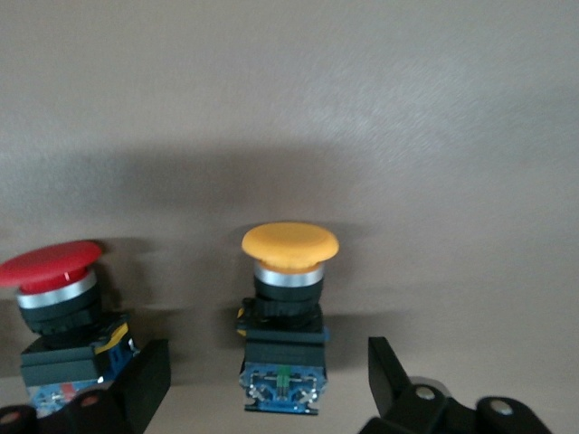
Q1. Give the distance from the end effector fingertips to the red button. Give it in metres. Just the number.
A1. 0.099

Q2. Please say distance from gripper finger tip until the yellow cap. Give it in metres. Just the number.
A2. 0.056

